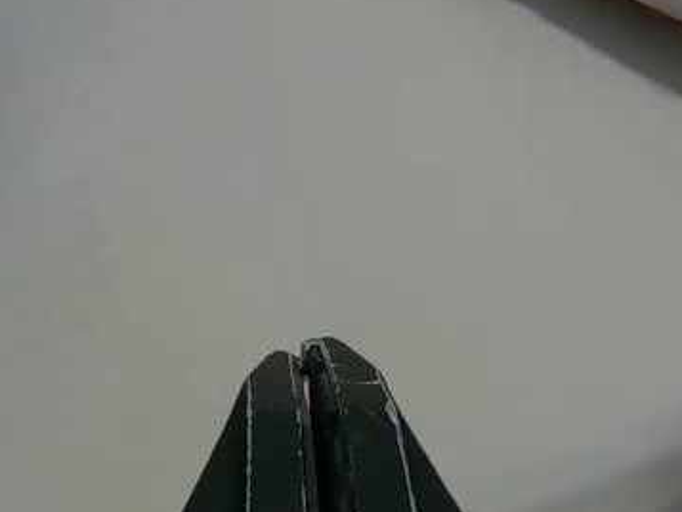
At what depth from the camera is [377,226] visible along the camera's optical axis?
41.2 cm

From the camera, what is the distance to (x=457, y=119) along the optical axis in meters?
0.444

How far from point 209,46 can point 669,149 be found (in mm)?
281

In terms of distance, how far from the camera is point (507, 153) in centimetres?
42.8

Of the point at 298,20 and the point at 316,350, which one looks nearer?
the point at 316,350

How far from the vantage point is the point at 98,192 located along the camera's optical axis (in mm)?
448

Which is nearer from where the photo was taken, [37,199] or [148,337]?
[148,337]

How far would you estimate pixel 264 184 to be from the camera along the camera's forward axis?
436 millimetres

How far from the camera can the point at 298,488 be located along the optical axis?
75mm

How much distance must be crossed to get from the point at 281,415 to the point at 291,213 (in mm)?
341

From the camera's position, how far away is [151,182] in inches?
17.61

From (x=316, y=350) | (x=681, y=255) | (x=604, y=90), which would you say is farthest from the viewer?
(x=604, y=90)

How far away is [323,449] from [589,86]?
1.323 feet

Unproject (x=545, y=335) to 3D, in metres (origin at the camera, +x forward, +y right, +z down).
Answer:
(0.370, 0.094, 0.037)

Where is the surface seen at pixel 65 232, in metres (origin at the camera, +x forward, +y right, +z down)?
(0.435, -0.160, -0.014)

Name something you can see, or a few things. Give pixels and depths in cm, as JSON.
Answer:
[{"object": "bare beige sheet", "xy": [16, 218], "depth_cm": 44.6}]

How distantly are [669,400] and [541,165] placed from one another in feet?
0.448

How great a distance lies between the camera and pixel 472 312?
38.0 cm
